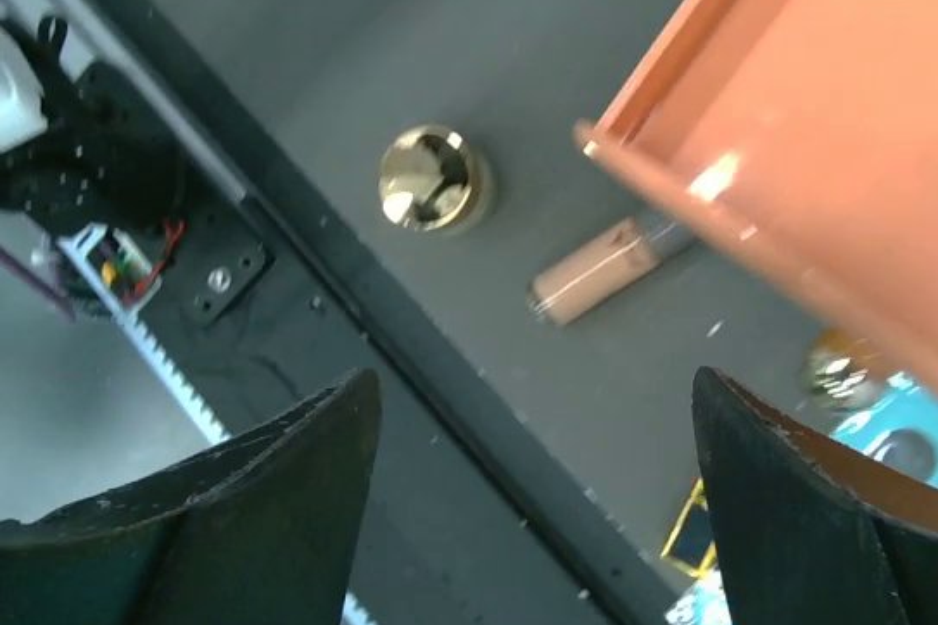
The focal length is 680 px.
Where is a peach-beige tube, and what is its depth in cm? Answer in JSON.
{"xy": [646, 239], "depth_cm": 36.2}
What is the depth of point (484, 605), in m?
0.401
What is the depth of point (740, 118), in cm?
20.7
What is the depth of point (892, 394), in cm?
35.9
